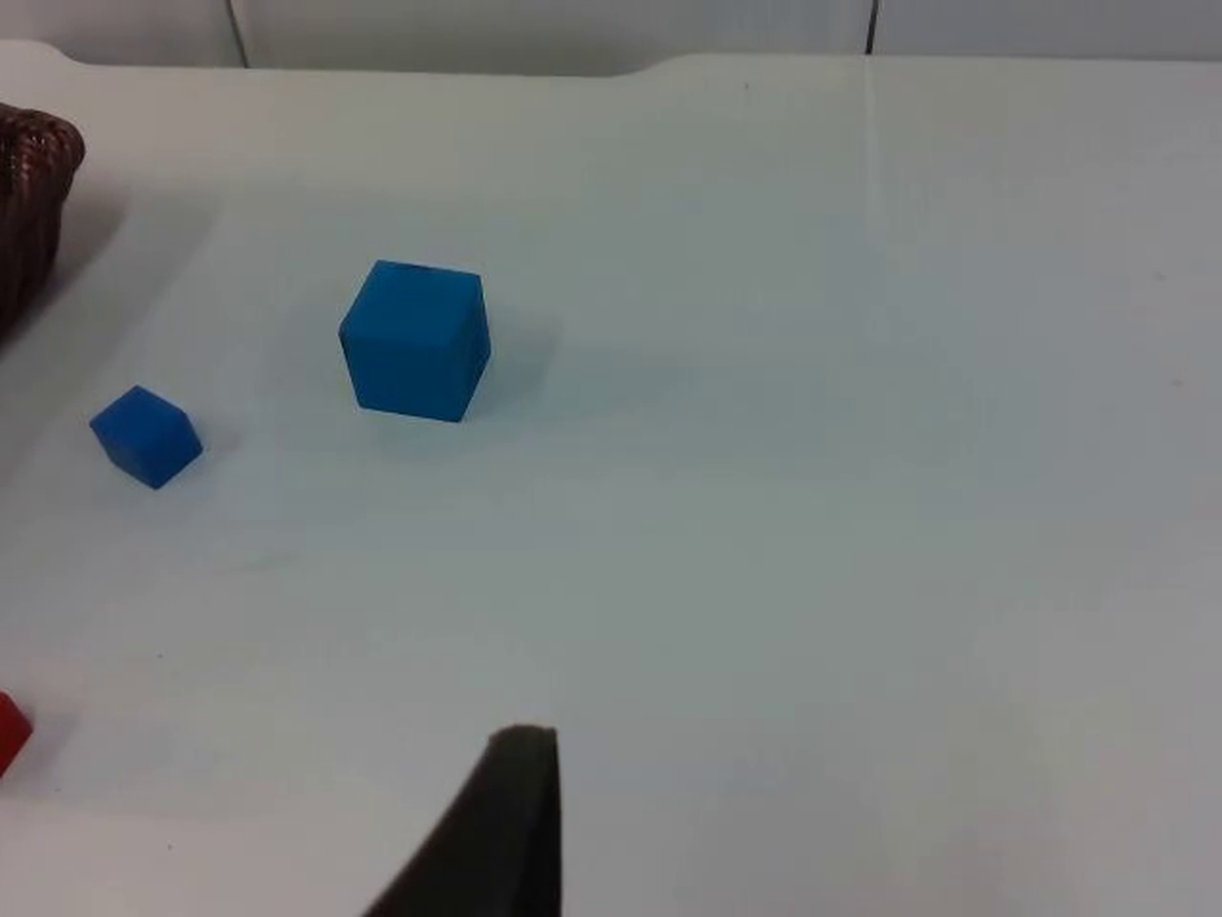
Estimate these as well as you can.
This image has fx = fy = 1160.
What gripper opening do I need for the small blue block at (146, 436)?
roughly 3.7 cm
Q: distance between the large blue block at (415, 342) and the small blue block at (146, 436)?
roughly 12.0 cm
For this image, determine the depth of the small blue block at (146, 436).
roughly 49.6 cm
